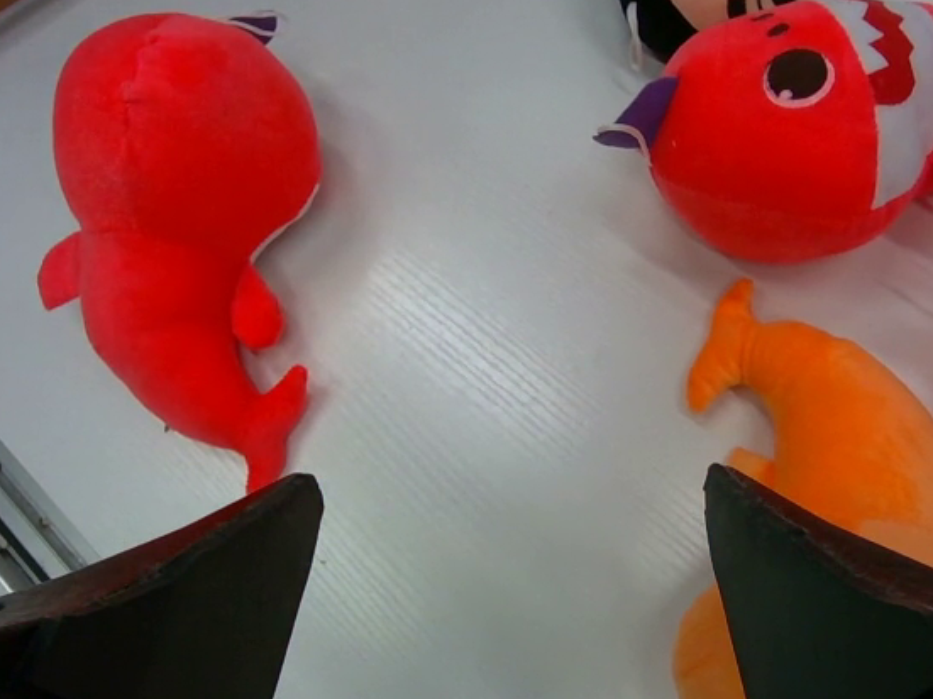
**Question:** Looking at this image, would you say the orange toy near [862, 457] sits within 10 centimetres of the gripper's fingertips in a direct line?
A) No
B) Yes
**Answer:** A

**Question:** Looking at this image, is the tail fin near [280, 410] placed to the right or the left of the orange toy near [862, 457]?
A) left
B) right
**Answer:** A

**Question:** In the image, is the red toy near [185, 139] down or up with respect to the tail fin?
A) down
B) up
**Answer:** B

**Question:** Pick right or left: where is the red toy near [185, 139] relative to the orange toy near [862, 457] in the photo?
A) left
B) right
**Answer:** A

